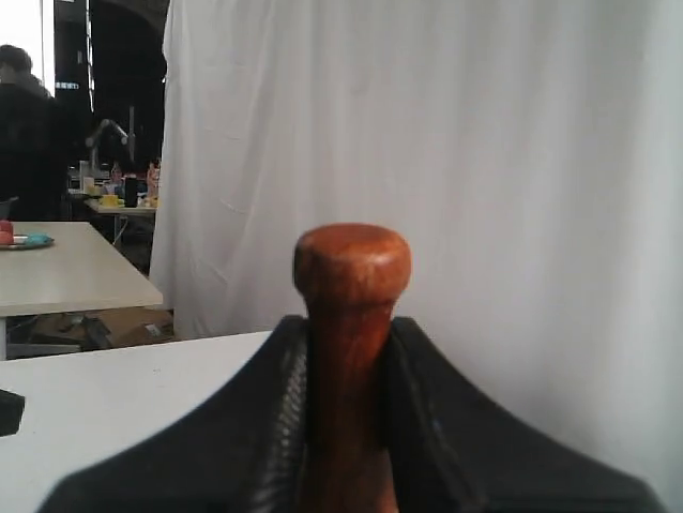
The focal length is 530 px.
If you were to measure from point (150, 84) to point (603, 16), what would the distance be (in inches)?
141.28

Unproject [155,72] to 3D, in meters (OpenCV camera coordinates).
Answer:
(-1.303, -1.293, 3.675)

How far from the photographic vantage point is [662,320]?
0.63 metres

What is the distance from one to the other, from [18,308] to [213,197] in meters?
0.71

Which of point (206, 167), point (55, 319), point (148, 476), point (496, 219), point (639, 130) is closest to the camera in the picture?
point (148, 476)

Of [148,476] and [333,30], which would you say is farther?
[333,30]

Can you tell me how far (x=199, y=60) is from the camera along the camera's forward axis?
1.80m

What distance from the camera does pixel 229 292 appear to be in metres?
1.59

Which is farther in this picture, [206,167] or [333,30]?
[206,167]

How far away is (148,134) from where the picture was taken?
3697 millimetres

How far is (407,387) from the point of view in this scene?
0.283 ft

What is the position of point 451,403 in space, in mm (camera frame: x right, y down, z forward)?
(16, 22, 80)

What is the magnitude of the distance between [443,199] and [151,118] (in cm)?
332.6

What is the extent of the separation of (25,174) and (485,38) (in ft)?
8.73

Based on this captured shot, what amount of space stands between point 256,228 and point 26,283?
1.830 ft

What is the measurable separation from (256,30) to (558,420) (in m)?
1.19

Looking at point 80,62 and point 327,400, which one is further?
point 80,62

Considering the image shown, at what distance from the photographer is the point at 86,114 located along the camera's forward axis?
3.63m

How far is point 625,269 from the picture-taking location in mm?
652

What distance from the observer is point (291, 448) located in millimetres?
66

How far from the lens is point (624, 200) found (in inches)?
25.18

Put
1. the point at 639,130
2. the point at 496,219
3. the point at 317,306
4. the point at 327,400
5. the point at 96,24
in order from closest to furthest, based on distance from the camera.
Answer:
1. the point at 327,400
2. the point at 317,306
3. the point at 639,130
4. the point at 496,219
5. the point at 96,24

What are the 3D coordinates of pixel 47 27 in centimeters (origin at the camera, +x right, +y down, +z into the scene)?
(-197.0, -153.8, 350.7)
